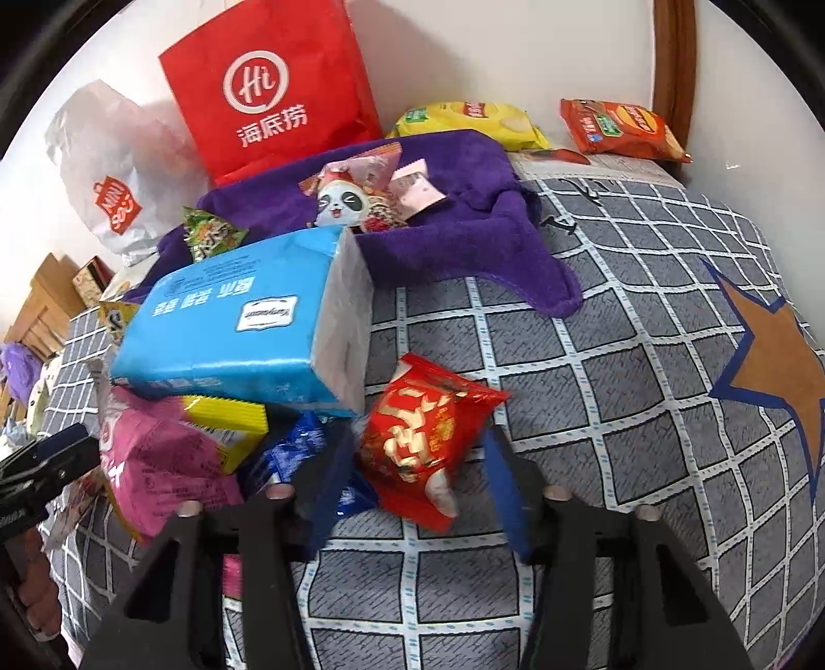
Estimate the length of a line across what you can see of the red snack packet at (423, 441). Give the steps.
True span: about 4.0 cm
Edge pixels: (369, 418), (464, 459)
Apparent span = sqrt((464 - 369)^2 + (459 - 418)^2) = 103 px
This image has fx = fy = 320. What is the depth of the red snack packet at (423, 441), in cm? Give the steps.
Depth = focal length * true span / apparent span = 320 * 4.0 / 103 = 12.4 cm
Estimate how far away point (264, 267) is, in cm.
13.0
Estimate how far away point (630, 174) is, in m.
0.262
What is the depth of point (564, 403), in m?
0.132
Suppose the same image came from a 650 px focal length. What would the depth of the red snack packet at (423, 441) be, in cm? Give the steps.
Depth = focal length * true span / apparent span = 650 * 4.0 / 103 = 25.2 cm
